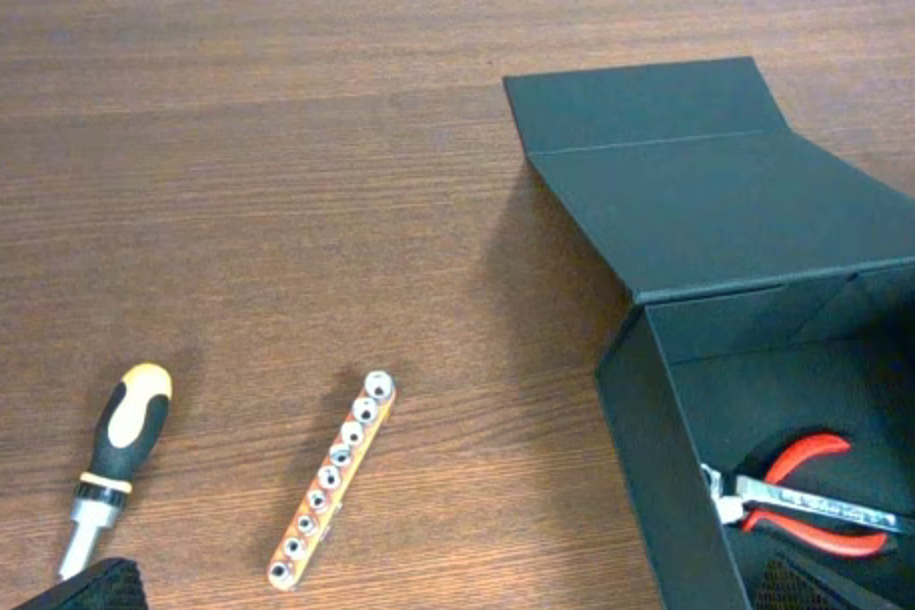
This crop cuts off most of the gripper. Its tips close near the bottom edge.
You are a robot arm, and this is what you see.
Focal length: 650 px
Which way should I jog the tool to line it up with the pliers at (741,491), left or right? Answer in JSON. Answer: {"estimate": "right"}
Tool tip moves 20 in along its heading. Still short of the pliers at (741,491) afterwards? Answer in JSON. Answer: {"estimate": false}
